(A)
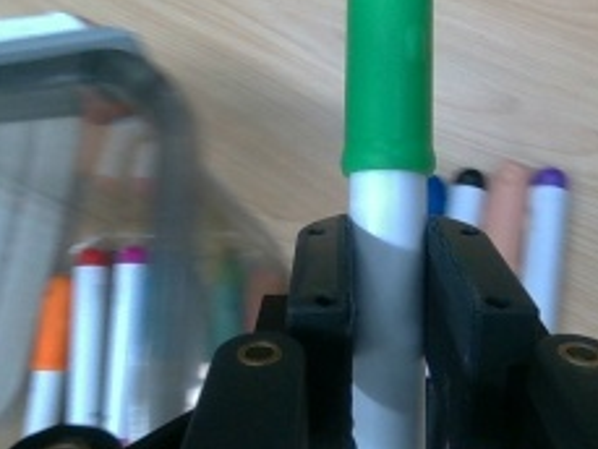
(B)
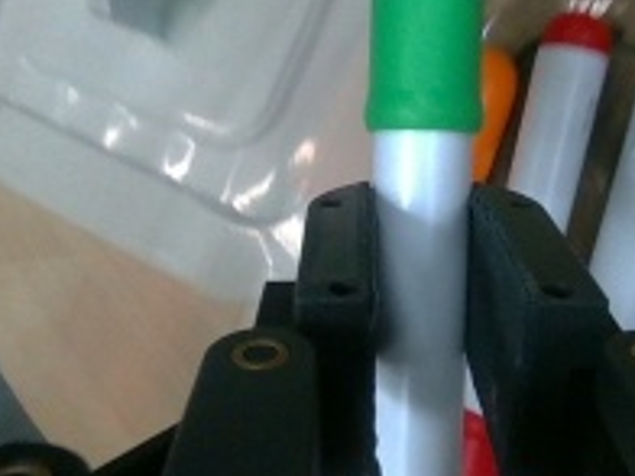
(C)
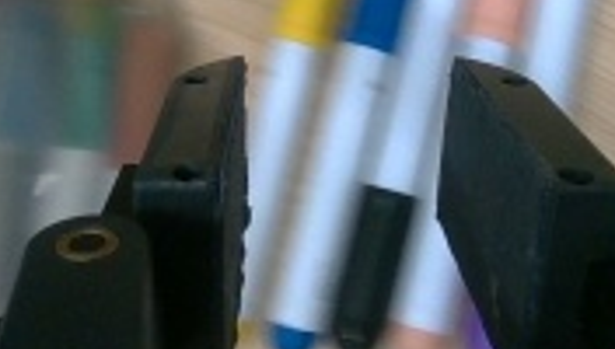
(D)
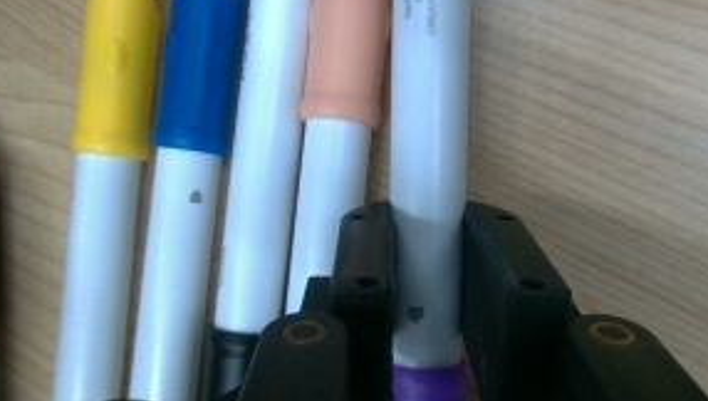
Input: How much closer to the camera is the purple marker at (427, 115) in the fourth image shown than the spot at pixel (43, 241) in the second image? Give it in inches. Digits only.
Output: 5.2
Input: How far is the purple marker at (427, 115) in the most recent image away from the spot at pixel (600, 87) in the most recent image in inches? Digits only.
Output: 1.9
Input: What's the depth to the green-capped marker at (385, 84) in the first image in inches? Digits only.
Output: 3.9
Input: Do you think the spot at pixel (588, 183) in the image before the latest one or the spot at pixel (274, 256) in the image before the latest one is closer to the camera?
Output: spot at pixel (588, 183) in the image before the latest one
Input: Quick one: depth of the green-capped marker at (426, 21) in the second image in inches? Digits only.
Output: 3.7
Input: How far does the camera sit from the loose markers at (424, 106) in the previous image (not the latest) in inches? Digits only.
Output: 8.4
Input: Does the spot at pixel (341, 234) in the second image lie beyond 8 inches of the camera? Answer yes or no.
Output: No.
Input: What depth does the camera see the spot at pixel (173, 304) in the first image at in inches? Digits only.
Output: 5.6
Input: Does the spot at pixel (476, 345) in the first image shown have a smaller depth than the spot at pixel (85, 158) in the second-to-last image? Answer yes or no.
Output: Yes.
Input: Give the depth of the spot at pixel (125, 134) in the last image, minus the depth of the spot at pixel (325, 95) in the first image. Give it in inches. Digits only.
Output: -6.3
